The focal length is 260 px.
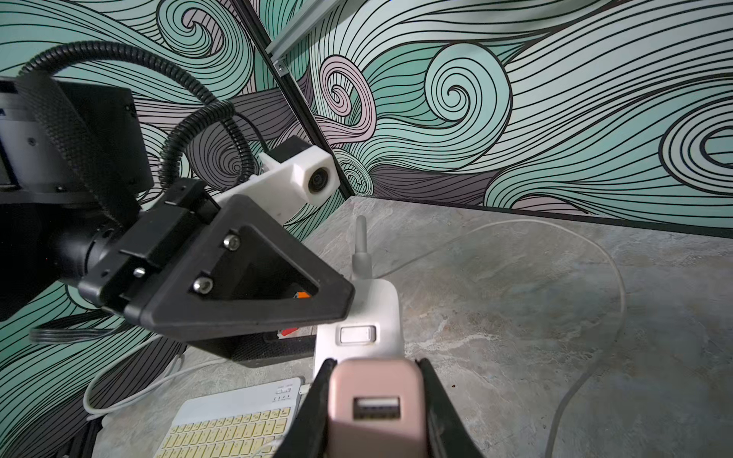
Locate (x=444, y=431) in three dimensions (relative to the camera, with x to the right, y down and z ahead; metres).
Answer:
(0.017, 0.047, 0.063)

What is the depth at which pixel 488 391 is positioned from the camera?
0.251 metres

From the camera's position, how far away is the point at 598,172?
0.338 meters

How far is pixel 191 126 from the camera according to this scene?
155 mm

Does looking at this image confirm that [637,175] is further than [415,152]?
No

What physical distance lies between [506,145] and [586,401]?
31.4cm

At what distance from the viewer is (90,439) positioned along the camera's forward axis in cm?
48.9

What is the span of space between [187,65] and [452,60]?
1.892 ft

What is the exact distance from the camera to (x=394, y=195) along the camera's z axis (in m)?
0.649

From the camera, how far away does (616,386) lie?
213 millimetres

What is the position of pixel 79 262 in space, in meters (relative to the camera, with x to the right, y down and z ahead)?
(-0.166, 0.019, 0.145)

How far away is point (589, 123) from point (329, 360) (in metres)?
0.393

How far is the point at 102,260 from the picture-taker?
0.116m

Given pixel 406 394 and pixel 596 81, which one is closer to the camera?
pixel 406 394

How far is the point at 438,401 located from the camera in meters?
0.072

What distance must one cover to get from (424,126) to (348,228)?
26.9 centimetres

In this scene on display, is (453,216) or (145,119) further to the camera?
(145,119)

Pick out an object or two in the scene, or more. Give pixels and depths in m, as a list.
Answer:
- charger [375,412]: 0.067 m
